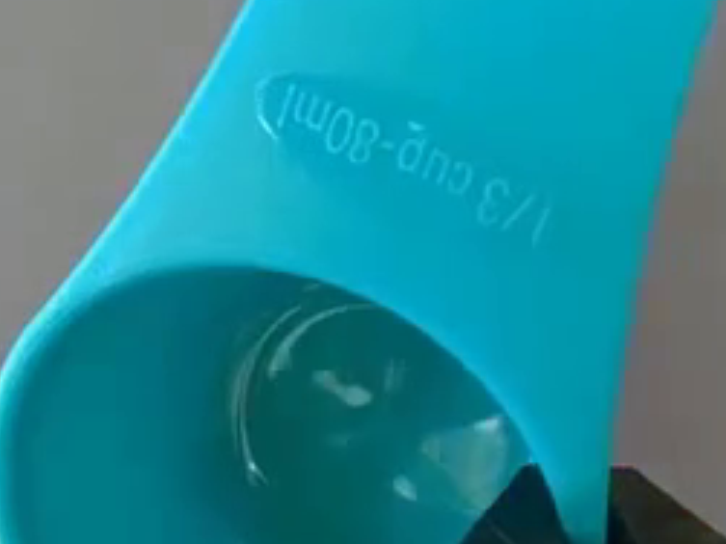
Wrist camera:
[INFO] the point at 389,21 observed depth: 9.5 centimetres
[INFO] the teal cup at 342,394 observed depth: 12.7 centimetres
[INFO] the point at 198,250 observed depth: 9.3 centimetres
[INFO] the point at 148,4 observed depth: 20.1 centimetres
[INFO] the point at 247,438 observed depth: 12.8 centimetres
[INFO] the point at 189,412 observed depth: 12.2 centimetres
